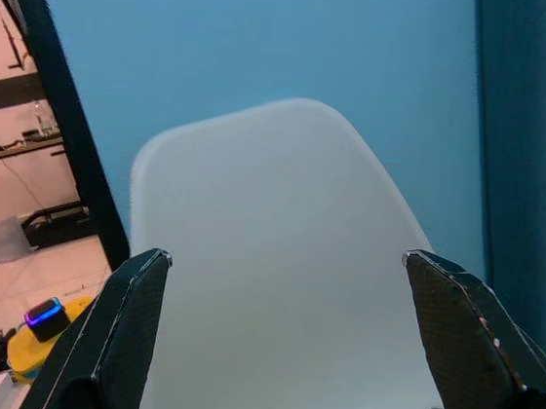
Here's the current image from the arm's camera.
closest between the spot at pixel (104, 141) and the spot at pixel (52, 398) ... the spot at pixel (52, 398)
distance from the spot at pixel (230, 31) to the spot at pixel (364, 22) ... 14.2 cm
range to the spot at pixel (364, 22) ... 42.1 cm
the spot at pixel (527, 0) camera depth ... 39.3 cm
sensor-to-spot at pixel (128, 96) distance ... 37.6 cm
